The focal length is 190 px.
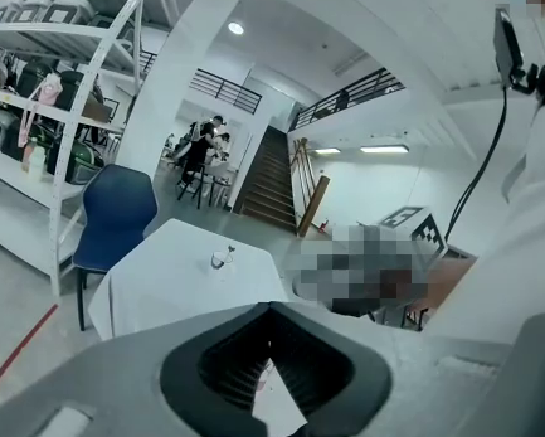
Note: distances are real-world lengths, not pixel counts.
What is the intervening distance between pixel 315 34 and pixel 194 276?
651.9 cm

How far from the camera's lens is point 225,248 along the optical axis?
38.94 inches

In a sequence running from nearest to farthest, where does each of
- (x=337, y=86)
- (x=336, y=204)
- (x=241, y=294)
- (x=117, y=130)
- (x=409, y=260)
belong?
1. (x=409, y=260)
2. (x=241, y=294)
3. (x=117, y=130)
4. (x=336, y=204)
5. (x=337, y=86)

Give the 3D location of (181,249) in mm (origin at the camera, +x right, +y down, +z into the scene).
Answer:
(-402, 142, 794)

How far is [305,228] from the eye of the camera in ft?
12.30

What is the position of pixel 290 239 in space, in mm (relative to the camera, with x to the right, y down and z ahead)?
(293, 359, 3142)

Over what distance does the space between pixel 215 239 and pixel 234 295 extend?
1.446 ft

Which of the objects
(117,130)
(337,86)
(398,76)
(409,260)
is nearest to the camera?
(409,260)

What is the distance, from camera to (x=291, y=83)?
5.67 meters

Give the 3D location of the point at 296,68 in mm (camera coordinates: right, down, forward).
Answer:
(778, -4890, 5152)

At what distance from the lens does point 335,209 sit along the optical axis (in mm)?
4617

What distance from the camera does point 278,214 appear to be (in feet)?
12.53

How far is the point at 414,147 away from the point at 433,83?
1953mm

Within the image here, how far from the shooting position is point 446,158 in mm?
2405

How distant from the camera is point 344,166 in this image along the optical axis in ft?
15.64

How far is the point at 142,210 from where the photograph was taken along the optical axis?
105.7 centimetres

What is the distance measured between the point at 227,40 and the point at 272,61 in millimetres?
1675

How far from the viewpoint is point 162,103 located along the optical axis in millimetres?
1068

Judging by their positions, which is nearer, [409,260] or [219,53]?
[409,260]

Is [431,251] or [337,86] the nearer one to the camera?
[431,251]

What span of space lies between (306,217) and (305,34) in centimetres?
531.9

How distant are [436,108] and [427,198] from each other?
4.927 feet

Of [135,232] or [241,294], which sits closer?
[241,294]
